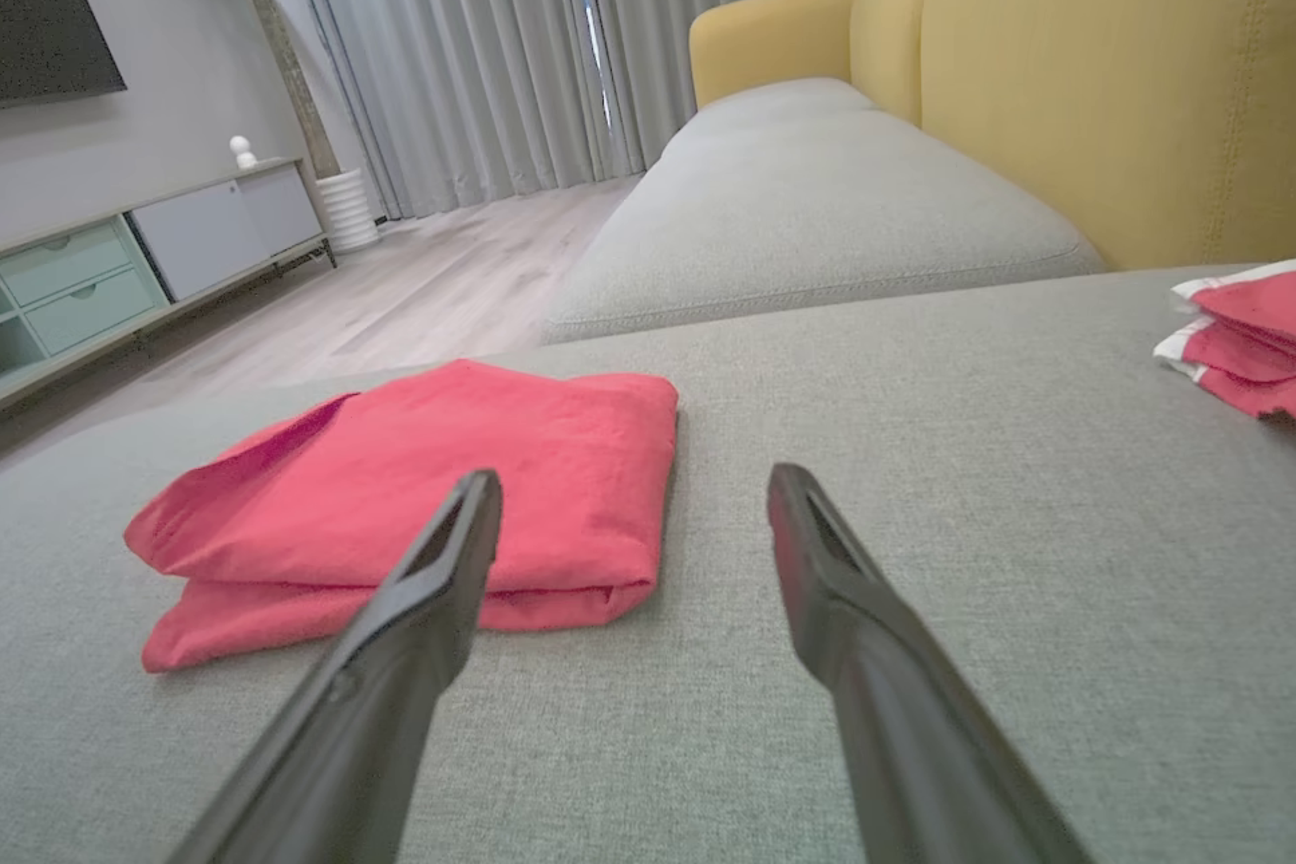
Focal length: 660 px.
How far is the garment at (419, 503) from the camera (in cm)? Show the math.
Real span ≈ 22.2 cm
Edges: (124, 535), (666, 478)
Span in the image = sqrt((666 - 124)^2 + (535 - 478)^2) = 545 px
Depth = focal length * real span / span in the image = 660 * 22.2 / 545 = 26.9 cm
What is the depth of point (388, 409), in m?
0.318
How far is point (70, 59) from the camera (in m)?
2.122
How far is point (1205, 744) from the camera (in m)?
0.157
